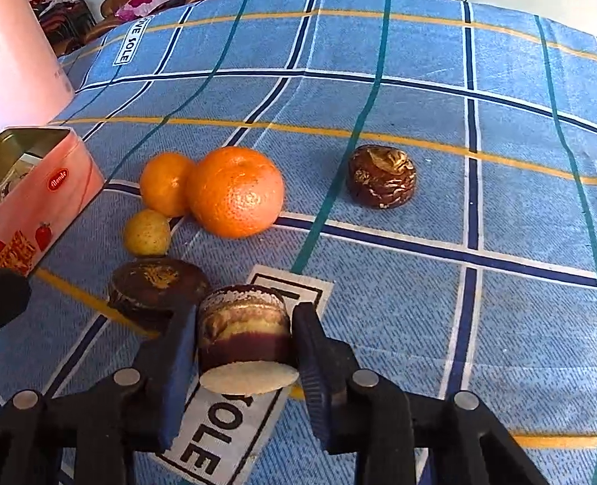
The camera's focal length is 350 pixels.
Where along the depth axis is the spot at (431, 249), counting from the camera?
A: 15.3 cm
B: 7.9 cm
A: 15.3 cm
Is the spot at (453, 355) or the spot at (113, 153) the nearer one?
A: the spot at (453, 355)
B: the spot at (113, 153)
A: the spot at (453, 355)
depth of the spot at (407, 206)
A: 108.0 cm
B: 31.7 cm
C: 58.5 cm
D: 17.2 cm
D: 17.2 cm
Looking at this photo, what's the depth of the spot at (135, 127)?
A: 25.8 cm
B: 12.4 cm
A: 25.8 cm
